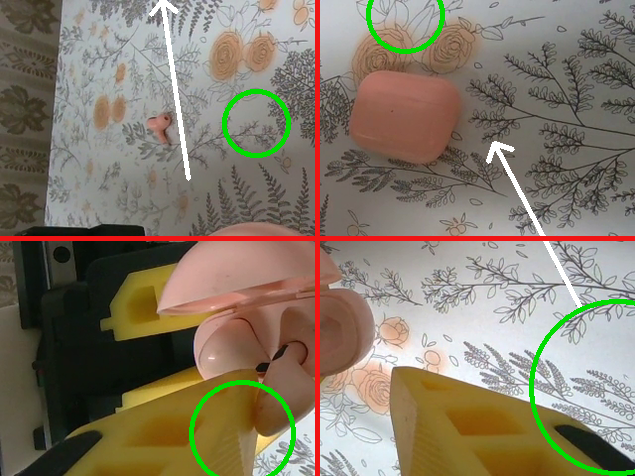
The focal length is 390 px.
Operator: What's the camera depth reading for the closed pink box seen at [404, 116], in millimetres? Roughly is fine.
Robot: 202 mm.
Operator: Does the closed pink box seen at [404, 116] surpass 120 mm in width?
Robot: No.
